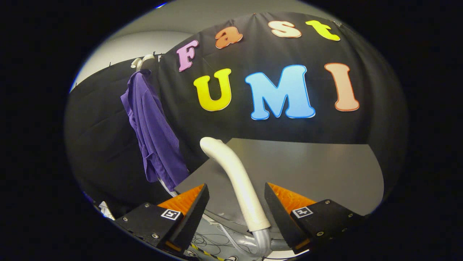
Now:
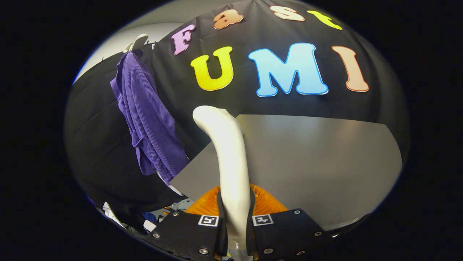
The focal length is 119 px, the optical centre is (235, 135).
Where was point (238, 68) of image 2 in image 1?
[235, 91]
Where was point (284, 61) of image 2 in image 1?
[276, 86]
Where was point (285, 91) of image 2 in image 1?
[276, 115]
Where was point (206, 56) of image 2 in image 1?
[207, 77]
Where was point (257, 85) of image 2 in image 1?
[251, 109]
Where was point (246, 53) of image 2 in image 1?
[243, 76]
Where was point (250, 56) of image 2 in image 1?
[246, 80]
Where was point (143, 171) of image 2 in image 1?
[148, 178]
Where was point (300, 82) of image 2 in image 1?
[289, 106]
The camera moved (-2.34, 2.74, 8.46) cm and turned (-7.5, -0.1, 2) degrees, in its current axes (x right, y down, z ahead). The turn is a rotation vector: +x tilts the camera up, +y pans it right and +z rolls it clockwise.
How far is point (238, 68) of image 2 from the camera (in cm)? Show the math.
In image 1: (235, 91)
Lens distortion: too large to triangulate
Depth ≈ 54.1 cm
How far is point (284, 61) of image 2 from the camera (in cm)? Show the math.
In image 1: (276, 86)
Lens distortion: too large to triangulate
Depth ≈ 41.1 cm
